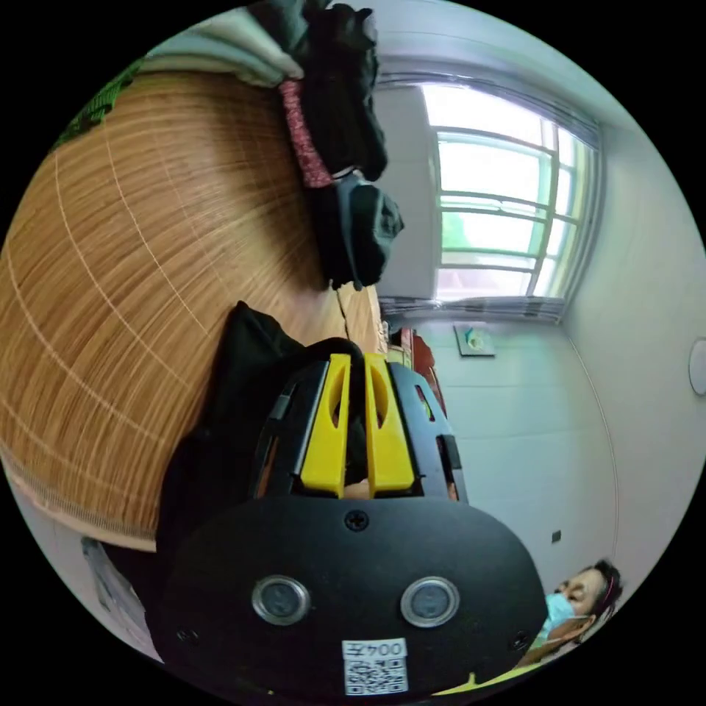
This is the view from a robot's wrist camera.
Which is closer: the point at (x=287, y=203), the point at (x=542, y=373)? Answer: The point at (x=287, y=203).
i need the depth for the point at (x=195, y=262) Answer: ~0.23 metres.
Find the distance between the point at (x=471, y=239) and the camera. Answer: ~2.36 metres.
Guess how far the point at (x=437, y=379) is from the lens. Answer: ~2.61 metres.
Pick the nearer of the point at (x=514, y=470) and the point at (x=201, y=372). Answer: The point at (x=201, y=372).
